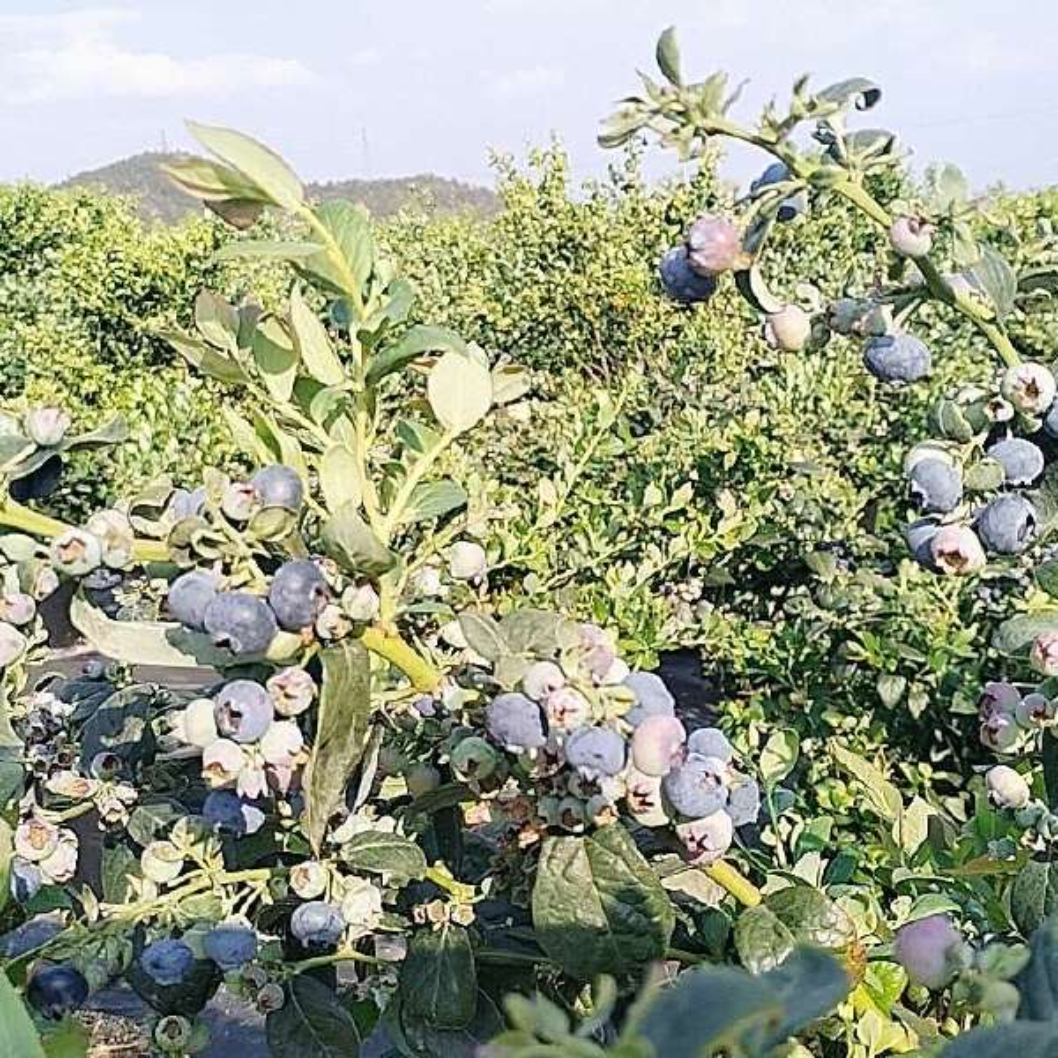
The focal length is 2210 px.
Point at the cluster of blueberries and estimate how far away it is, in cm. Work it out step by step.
Position in the image: (610, 753)
Opposite edges: (487, 704), (759, 810)
Size in the image = sqrt((759 - 487)^2 + (810 - 704)^2) = 292 px
Actual size: about 6.8 cm
Distance from the camera = focal length * actual size / size in the image = 2210 * 6.8 / 292 = 51.5 cm
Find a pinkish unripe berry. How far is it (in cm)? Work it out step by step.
Position in the image: (928, 951)
Opposite edges: (923, 919), (935, 986)
Size in the image = sqrt((935 - 923)^2 + (986 - 919)^2) = 68 px
Actual size: about 1.4 cm
Distance from the camera = focal length * actual size / size in the image = 2210 * 1.4 / 68 = 45.5 cm
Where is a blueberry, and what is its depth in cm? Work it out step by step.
Position in the image: (240, 623)
Opposite edges: (207, 607), (272, 637)
Size in the image = sqrt((272 - 207)^2 + (637 - 607)^2) = 72 px
Actual size: about 1.6 cm
Distance from the camera = focal length * actual size / size in the image = 2210 * 1.6 / 72 = 49.1 cm
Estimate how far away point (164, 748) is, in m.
0.650
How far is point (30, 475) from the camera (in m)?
0.573
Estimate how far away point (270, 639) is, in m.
0.510
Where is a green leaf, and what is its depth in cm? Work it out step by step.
Position in the image: (337, 734)
Opposite edges: (316, 850), (353, 640)
Size in the image = sqrt((353 - 316)^2 + (850 - 640)^2) = 213 px
Actual size: about 5.0 cm
Distance from the camera = focal length * actual size / size in the image = 2210 * 5.0 / 213 = 51.9 cm
